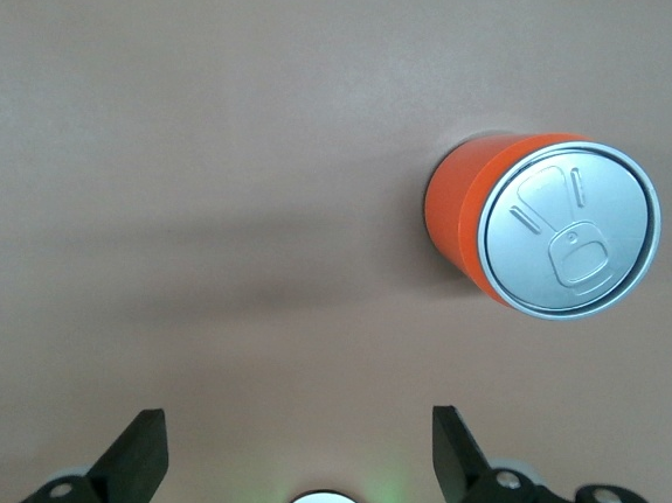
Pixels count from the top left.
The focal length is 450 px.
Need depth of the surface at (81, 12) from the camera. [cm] 54.8cm
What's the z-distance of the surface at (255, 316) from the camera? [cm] 64.5cm
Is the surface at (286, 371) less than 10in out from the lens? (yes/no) No
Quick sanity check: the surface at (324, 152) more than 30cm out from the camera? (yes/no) Yes
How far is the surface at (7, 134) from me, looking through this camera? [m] 0.583m
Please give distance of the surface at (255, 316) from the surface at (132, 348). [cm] 19.0cm
